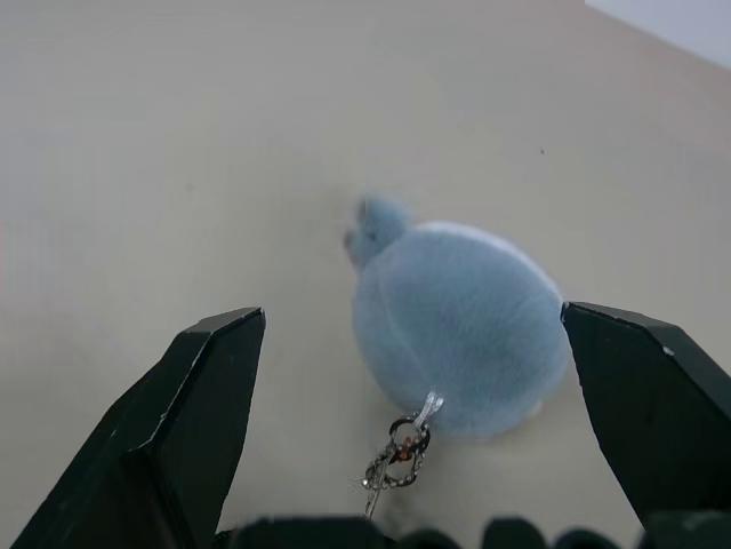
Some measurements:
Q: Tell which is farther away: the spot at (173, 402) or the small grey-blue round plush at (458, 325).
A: The small grey-blue round plush at (458, 325).
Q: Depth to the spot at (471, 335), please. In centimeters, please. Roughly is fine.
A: Its depth is about 14 centimeters.
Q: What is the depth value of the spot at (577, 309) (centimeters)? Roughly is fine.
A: About 10 centimeters.
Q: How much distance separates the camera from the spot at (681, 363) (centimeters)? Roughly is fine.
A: About 7 centimeters.
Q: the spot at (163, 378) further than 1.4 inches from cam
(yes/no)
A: Yes
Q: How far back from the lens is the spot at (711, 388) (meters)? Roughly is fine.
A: Looks like 0.06 meters.
